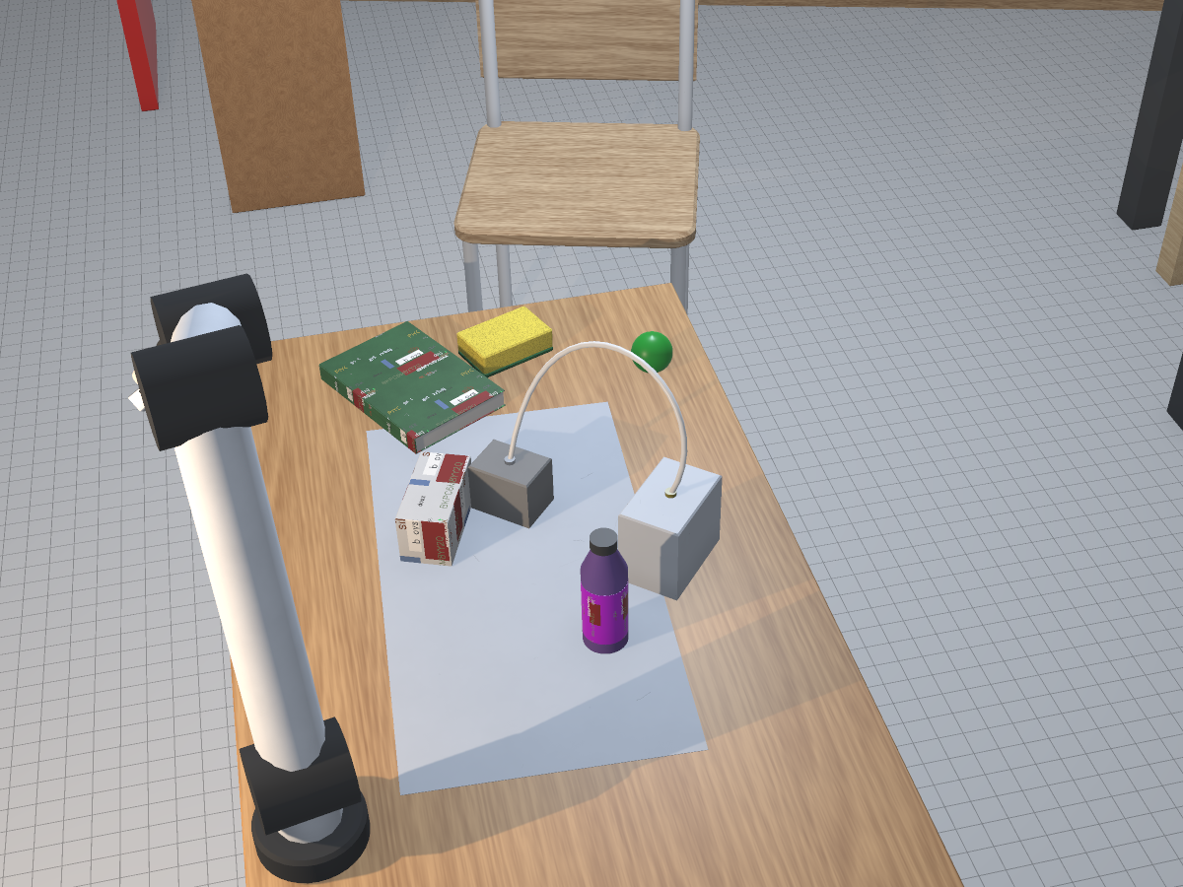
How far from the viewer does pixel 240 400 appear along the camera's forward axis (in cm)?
129.9

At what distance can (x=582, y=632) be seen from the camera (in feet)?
5.75

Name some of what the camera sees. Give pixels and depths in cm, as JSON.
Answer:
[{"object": "sponge", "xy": [505, 341], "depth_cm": 212.1}, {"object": "bottle", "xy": [604, 594], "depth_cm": 166.6}]

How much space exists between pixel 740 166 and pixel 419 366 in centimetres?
197.5

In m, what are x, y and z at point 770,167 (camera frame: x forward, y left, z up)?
(3.880, -0.444, 0.686)

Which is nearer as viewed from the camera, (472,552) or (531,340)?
(472,552)

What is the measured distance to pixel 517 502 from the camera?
186.3cm

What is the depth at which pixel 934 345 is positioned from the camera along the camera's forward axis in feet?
10.80

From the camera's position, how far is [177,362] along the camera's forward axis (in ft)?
4.22

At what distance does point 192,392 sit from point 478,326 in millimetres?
891

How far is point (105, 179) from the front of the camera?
12.786 ft

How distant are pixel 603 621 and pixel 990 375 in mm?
1748

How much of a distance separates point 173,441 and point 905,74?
3340 millimetres

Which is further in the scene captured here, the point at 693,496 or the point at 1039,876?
the point at 1039,876

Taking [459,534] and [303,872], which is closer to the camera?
[303,872]

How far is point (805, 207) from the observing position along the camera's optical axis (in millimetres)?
3730

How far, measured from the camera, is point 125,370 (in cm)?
328.4

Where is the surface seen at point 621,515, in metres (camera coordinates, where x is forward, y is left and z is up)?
(1.747, -0.034, -0.081)
